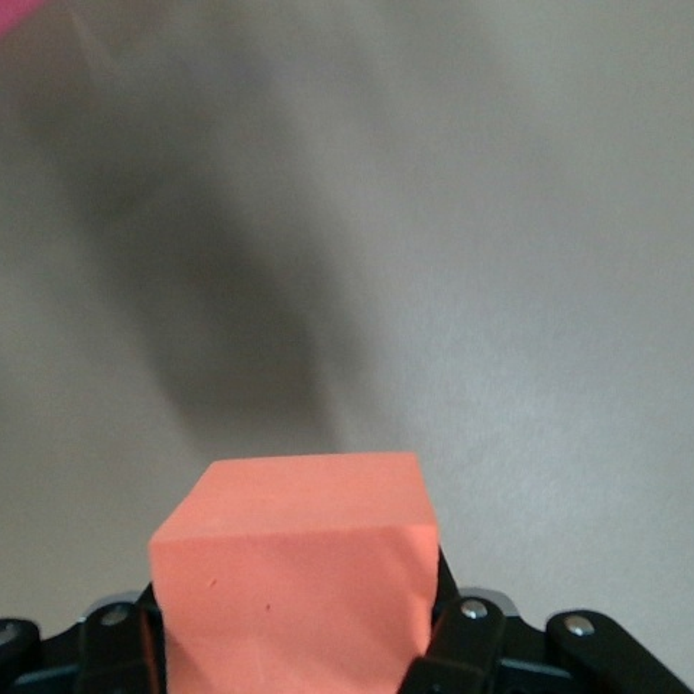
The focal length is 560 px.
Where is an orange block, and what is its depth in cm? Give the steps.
Location: (294, 564)
Edges: (152, 573), (435, 573)
Apparent size = 435 − 152 = 283 px
True size ≈ 5.8 cm
Distance = focal length × true size / apparent size = 560 × 5.8 / 283 = 11.5 cm
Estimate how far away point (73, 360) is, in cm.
29.0
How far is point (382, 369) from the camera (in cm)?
28.3
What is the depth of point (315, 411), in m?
0.29
